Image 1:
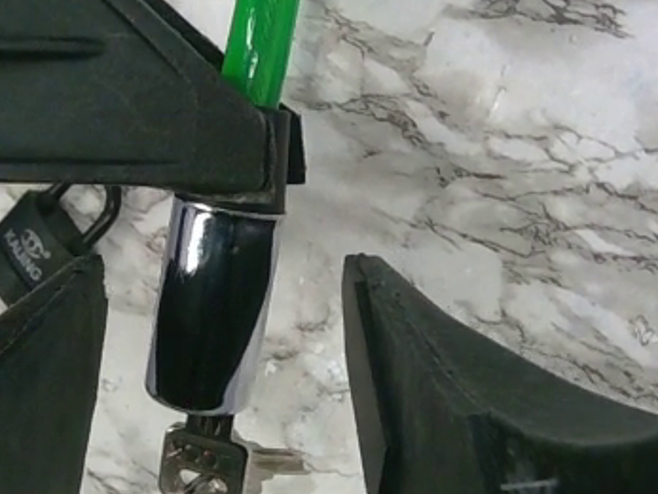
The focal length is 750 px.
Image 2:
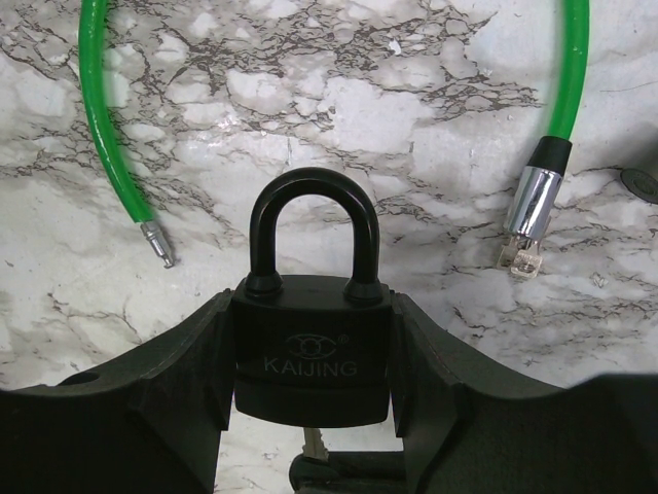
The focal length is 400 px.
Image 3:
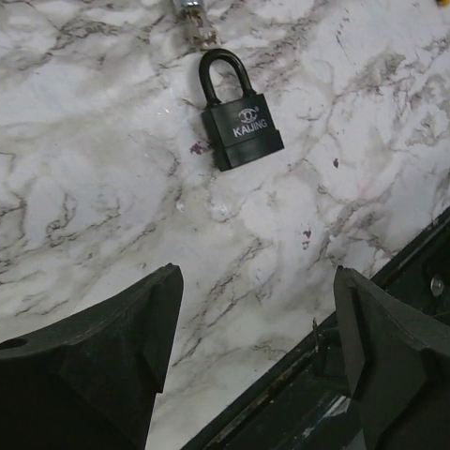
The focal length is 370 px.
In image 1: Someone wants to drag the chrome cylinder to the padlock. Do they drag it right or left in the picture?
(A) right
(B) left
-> B
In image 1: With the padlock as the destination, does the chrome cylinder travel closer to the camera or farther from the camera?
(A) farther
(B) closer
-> A
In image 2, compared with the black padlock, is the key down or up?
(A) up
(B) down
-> B
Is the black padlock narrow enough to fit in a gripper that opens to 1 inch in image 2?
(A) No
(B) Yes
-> A
